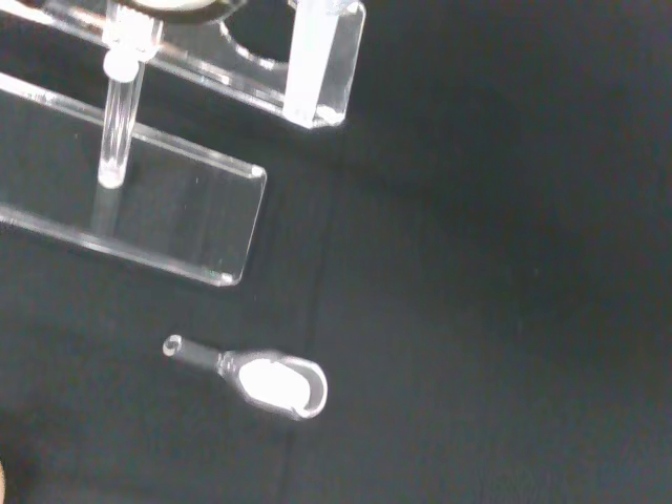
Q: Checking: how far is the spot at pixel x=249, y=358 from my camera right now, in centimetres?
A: Roughly 40 centimetres.
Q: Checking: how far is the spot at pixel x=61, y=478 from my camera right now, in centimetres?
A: Roughly 35 centimetres.
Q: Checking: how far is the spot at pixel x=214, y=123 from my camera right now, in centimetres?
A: Roughly 48 centimetres.
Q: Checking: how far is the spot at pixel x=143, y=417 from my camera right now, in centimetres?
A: Roughly 38 centimetres.
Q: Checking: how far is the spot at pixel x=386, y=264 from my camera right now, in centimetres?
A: Roughly 49 centimetres.
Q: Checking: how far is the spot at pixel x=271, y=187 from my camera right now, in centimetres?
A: Roughly 48 centimetres.
